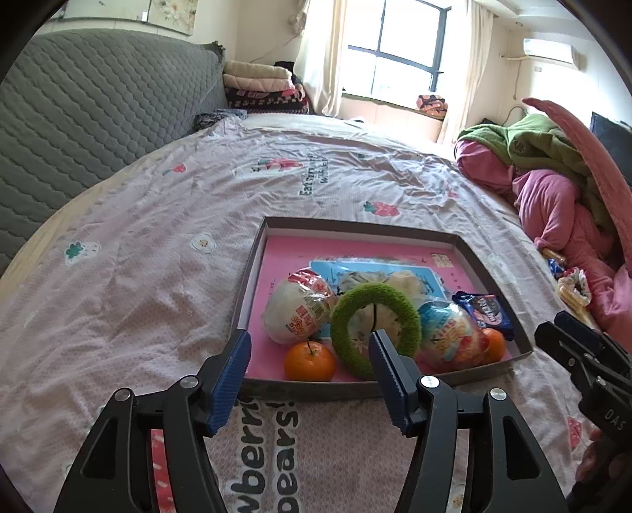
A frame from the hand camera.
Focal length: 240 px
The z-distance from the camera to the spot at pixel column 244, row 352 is 0.101 m.
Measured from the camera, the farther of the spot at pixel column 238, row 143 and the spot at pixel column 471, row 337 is the spot at pixel column 238, row 143.
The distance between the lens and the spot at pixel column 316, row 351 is 0.173 m.
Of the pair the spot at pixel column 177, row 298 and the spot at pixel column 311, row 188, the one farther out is the spot at pixel column 311, row 188.
